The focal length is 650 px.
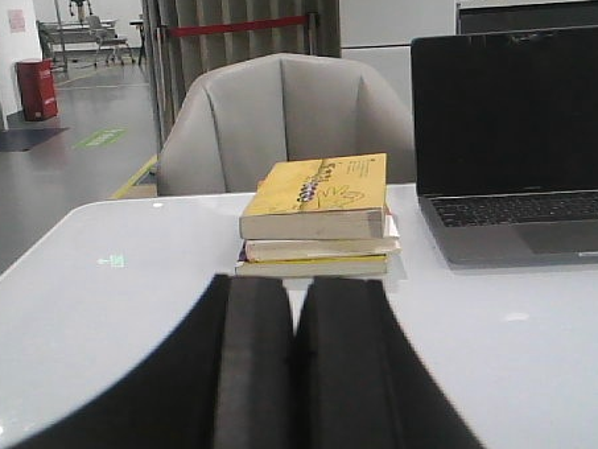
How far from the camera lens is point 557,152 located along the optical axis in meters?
0.816

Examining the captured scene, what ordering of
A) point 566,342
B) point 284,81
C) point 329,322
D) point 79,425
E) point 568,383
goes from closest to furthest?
point 79,425
point 329,322
point 568,383
point 566,342
point 284,81

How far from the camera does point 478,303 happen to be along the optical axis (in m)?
0.575

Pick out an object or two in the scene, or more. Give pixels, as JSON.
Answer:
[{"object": "red bin", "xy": [37, 87]}, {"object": "red barrier strip", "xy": [238, 25]}]

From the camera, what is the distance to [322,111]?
1174 mm

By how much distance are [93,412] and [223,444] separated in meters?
0.015

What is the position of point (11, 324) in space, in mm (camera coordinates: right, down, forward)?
(-259, 89, 595)

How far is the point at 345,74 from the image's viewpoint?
1182 mm

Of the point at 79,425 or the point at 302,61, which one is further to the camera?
the point at 302,61

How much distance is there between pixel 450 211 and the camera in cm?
77.0

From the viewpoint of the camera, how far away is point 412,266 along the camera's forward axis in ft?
2.152

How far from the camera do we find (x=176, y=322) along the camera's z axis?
22.71 inches

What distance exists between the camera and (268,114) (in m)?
1.172

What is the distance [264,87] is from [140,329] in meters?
0.691

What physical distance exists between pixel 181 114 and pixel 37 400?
2.348 feet

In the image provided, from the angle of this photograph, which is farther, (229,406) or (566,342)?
(566,342)

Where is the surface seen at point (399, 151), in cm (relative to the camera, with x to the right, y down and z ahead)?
(17.3, -12.7, 111.2)
